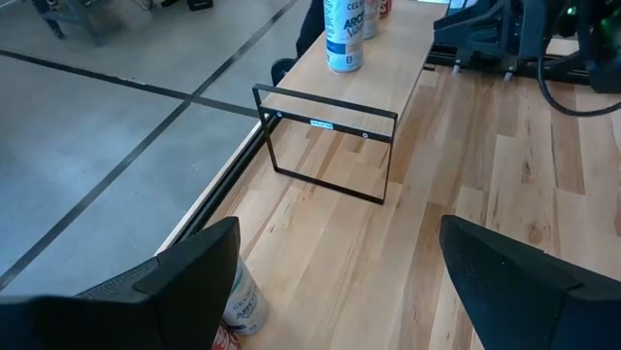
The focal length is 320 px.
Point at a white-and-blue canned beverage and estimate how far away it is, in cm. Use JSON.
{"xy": [347, 64], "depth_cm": 47.8}
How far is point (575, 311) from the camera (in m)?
0.057
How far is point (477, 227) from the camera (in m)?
0.092
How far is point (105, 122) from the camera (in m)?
2.147
